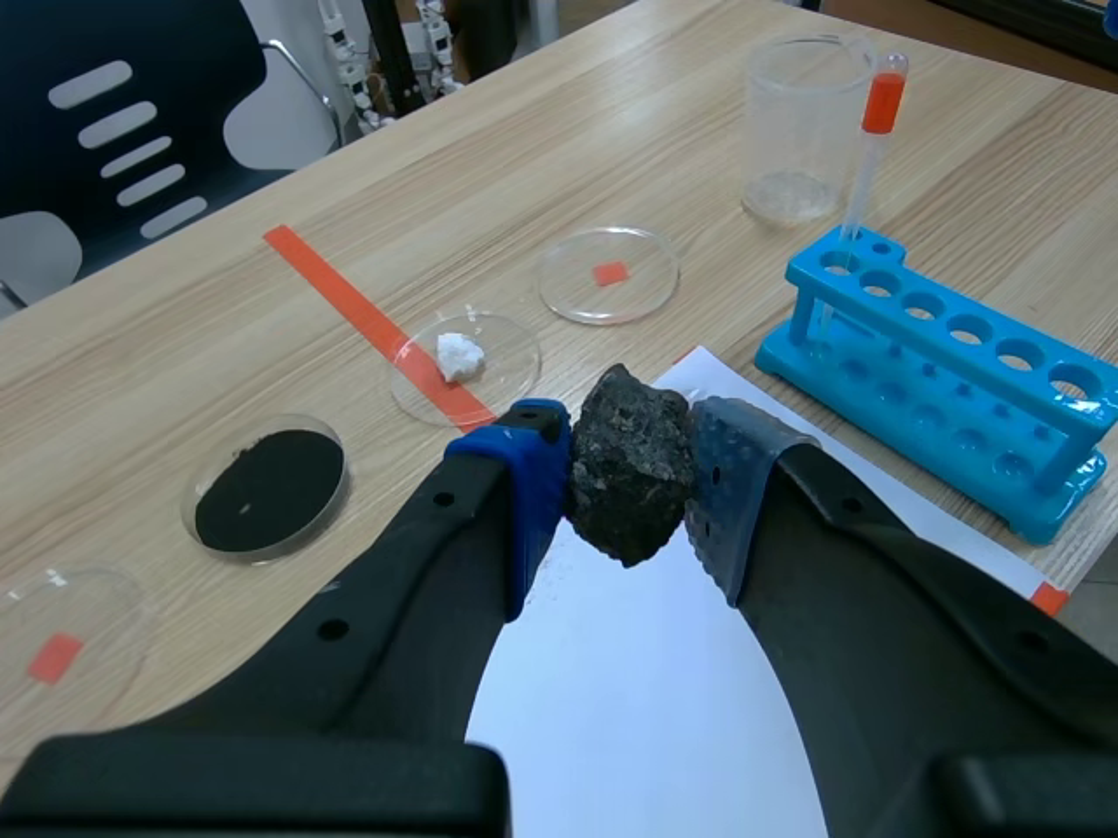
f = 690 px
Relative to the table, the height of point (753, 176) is 2.8 cm.
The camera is 29.9 cm above the table.
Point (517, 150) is 0.0 cm above the table.
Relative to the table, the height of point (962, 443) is 2.1 cm.
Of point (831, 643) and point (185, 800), point (185, 800) is higher.
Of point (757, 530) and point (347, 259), point (347, 259) is lower.
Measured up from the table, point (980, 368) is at 7.5 cm.
